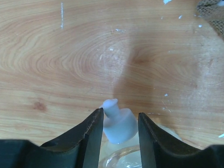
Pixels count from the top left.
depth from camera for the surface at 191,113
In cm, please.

16.3 centimetres

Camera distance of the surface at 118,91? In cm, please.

17.4 centimetres

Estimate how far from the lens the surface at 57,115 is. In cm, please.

20.1 centimetres

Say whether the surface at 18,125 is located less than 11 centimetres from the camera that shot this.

no

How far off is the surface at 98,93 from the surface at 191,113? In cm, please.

9.6 centimetres

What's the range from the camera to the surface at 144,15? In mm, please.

148 millimetres

